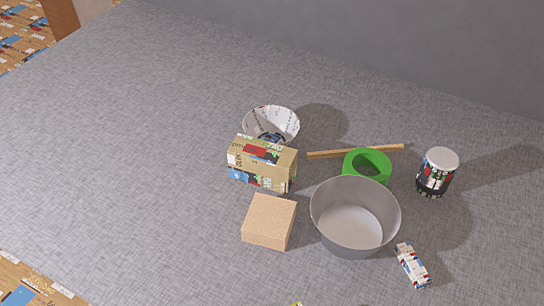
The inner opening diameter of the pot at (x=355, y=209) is 18.6 centimetres.
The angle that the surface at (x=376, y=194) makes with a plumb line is 15 deg.
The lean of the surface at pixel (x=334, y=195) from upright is 17 deg.
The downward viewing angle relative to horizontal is 47 deg.
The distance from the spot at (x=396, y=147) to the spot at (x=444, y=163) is 17.8 centimetres.
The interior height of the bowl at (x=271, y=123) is 7.2 centimetres.
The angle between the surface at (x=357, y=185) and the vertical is 15 deg.
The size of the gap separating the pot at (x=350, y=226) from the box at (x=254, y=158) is 7.4 centimetres.
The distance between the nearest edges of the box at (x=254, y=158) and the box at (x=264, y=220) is 4.6 centimetres.
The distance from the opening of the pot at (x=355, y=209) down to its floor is 7.8 centimetres.
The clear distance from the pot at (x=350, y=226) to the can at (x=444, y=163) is 11.5 centimetres.
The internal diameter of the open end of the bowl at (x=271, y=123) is 14.3 centimetres.
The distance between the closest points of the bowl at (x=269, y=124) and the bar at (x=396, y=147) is 4.8 centimetres.
